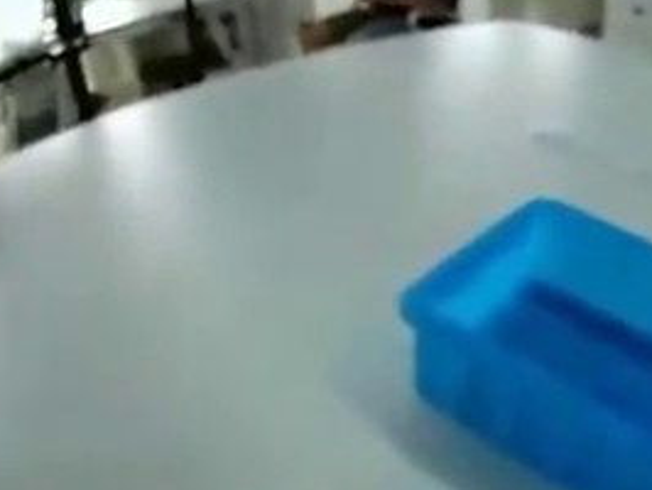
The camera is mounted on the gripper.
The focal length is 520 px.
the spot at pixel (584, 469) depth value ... 16.7 centimeters.
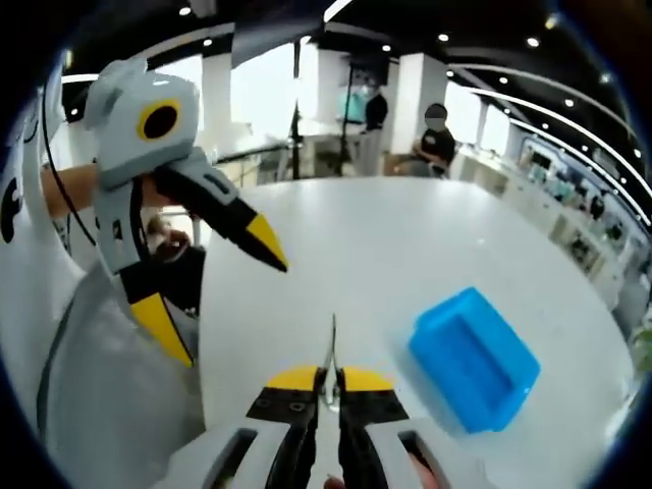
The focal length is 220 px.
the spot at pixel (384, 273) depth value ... 35.6 centimeters.
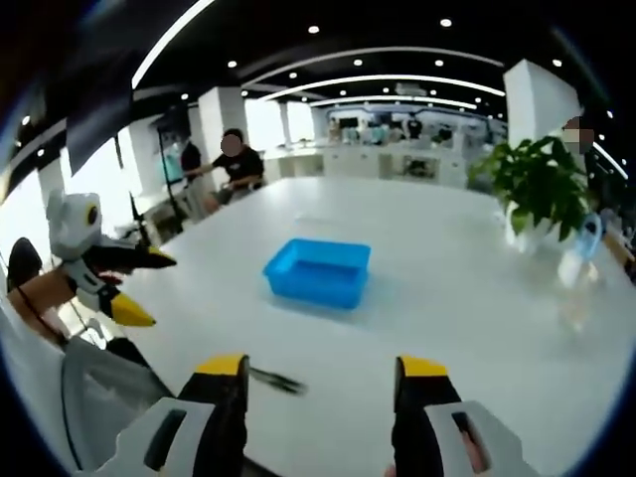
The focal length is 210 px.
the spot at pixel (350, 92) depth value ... 446.8 centimeters.
